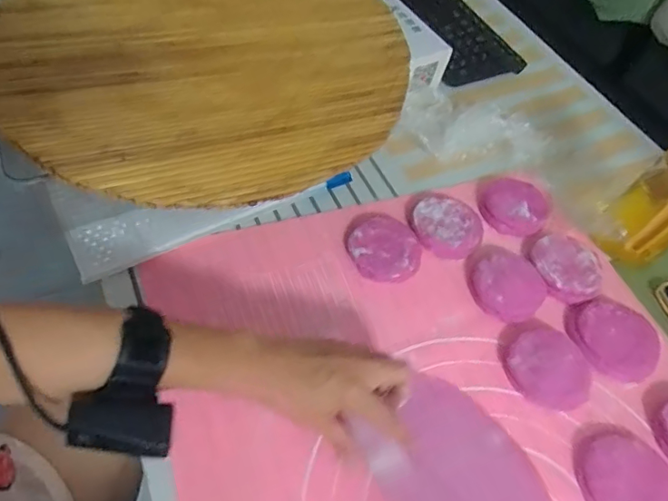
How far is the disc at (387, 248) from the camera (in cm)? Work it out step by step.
Opposite edges: (345, 247), (421, 247)
Real size: about 8.4 cm
Apparent size = 421 - 345 = 76 px
Focal length: about 520 px
Distance = focal length * real size / apparent size = 520 * 8.4 / 76 = 57.5 cm
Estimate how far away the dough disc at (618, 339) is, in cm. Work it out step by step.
Opposite edges: (574, 304), (647, 377)
Real size: about 10.2 cm
Apparent size = sqrt((647 - 574)^2 + (377 - 304)^2) = 103 px
Distance = focal length * real size / apparent size = 520 * 10.2 / 103 = 51.5 cm
